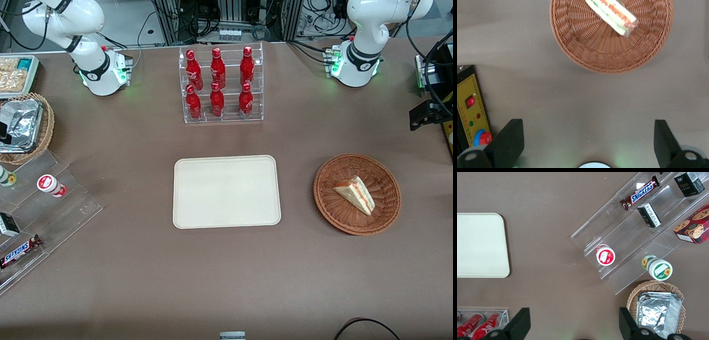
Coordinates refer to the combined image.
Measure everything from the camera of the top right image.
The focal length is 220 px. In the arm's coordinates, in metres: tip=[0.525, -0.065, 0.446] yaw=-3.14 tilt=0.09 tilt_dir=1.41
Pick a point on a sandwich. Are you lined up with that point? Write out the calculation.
Sandwich: at (611, 9)
Spot straight below the gripper: (603, 30)
Offset right in the image ≈ 0.018 m
Offset up in the image ≈ 0.058 m
Image right, in the arm's axes = (cos(yaw), sin(yaw)) = (cos(-3.14), sin(-3.14)) = (-1.000, -0.002)
Image up, in the arm's axes = (-sin(yaw), cos(yaw)) = (0.002, -1.000)
Move = offset right × image right + offset up × image up = 0.018 × (-1.000, -0.002) + 0.058 × (0.002, -1.000) = (-0.018, -0.058) m
Target = tip + move = (0.525, -0.065) + (-0.018, -0.058) = (0.507, -0.123) m
Length of the move = √((-0.018)² + (-0.058)²) = 0.061 m
Lined up (within 0.02 m)? 0.061 ≥ 0.02, so no
